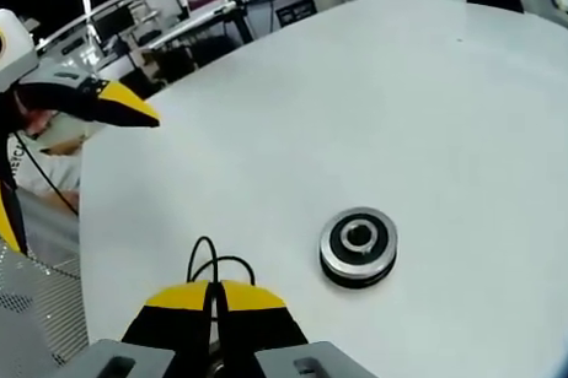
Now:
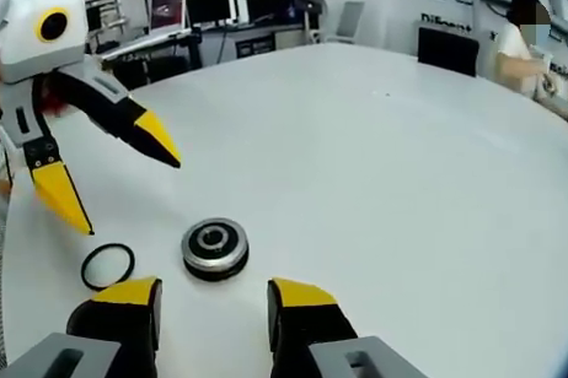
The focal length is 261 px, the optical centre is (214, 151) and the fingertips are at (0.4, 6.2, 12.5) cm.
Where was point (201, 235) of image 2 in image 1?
[344, 230]
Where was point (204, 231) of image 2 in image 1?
[348, 226]
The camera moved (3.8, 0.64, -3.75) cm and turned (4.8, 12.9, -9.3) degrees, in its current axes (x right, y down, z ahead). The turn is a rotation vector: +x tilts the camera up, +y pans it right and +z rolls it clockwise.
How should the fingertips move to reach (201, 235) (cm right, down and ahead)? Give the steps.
In image 1: (344, 230)
Lens distortion: too large to triangulate
Estimated depth: about 16.1 cm
Right of the camera: about -0.9 cm
Down from the camera: about 5.3 cm
Offset = (right, down, depth) - fingertips = (-0.9, 5.3, 16.1) - (0.4, 6.2, 12.5) = (-1.3, -0.9, 3.6) cm
Between the fingers? no
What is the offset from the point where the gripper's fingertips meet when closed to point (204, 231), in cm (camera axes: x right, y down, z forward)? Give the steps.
In image 1: (348, 226)
Lens distortion: too large to triangulate
Estimated depth: about 16.3 cm
Right of the camera = (x - centre x) * depth / focal length = (204 - 214) * 16.3 / 261 = -0.6 cm
Down from the camera = (y - centre y) * depth / focal length = (231 - 151) * 16.3 / 261 = 5.0 cm
Offset = (right, down, depth) - fingertips = (-0.6, 5.0, 16.3) - (0.4, 6.2, 12.5) = (-1.0, -1.2, 3.8) cm
Between the fingers? no
